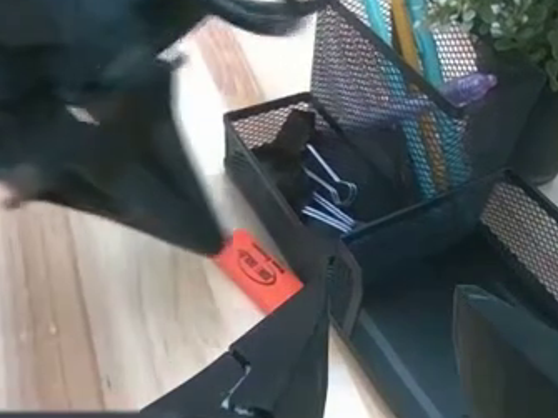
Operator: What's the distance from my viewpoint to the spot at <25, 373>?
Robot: 22.9 cm.
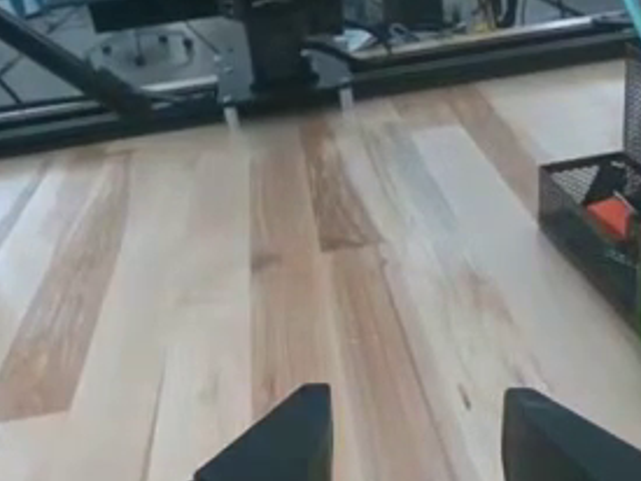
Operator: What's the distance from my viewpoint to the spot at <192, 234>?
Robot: 51.2 cm.
